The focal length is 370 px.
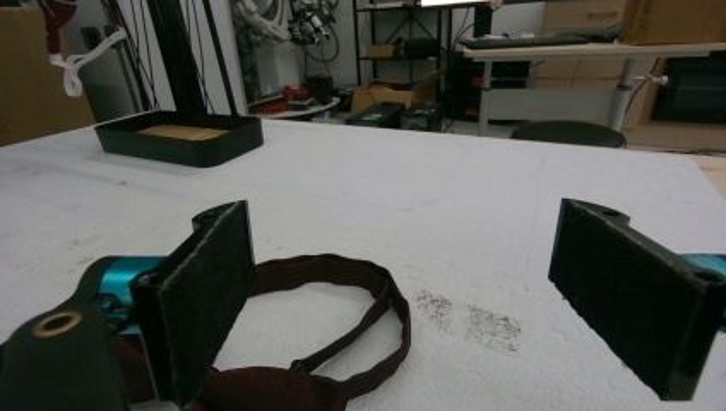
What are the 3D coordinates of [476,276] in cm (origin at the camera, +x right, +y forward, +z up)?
(6.4, 20.6, -3.9)

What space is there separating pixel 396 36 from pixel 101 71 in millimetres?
2242

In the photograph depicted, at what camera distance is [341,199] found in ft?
0.993

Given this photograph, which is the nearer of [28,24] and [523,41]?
[523,41]

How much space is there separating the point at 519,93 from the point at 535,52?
0.504 m

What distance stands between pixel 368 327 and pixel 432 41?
3.046 metres

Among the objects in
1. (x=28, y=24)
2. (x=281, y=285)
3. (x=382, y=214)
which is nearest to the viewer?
(x=281, y=285)

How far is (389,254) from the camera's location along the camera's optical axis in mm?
230

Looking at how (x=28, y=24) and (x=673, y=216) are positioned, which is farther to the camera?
(x=28, y=24)

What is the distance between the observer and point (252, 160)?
0.401m

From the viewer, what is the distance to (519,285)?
198 mm

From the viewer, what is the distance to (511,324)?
0.174 metres

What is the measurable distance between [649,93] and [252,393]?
2.772 metres

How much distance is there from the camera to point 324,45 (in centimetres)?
344.0

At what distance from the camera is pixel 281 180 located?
1.139 feet

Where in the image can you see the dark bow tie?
(273, 389)

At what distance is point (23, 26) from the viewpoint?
1.521 meters

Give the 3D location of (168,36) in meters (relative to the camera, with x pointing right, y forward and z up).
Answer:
(-0.609, 1.158, 0.531)
